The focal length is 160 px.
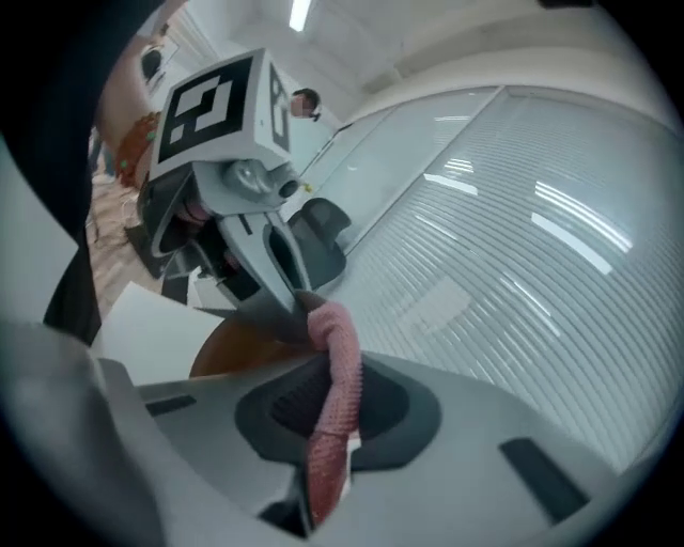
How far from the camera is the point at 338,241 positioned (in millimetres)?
792

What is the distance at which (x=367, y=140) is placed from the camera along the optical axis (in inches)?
46.24

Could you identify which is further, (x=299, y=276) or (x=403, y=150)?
(x=403, y=150)

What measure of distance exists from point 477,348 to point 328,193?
4.171 feet

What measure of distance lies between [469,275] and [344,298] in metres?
0.44

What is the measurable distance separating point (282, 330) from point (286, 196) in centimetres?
10.0

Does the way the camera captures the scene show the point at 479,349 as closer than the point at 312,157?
Yes

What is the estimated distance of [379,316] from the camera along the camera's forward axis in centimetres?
48.6

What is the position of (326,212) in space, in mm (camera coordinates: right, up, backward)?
(-75, 285, -750)

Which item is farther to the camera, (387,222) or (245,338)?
(387,222)

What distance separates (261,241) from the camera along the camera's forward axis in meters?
0.09

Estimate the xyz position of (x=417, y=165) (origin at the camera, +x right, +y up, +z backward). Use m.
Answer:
(0.332, 0.469, -0.601)

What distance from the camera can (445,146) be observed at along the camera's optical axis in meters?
0.52

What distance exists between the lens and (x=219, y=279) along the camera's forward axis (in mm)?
78

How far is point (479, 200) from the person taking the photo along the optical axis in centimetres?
36.7

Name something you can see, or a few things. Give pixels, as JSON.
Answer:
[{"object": "bowl", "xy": [229, 352]}, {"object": "pink cloth", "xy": [336, 370]}]

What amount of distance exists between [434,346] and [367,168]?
103.2 cm

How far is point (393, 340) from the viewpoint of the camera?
16.57 inches
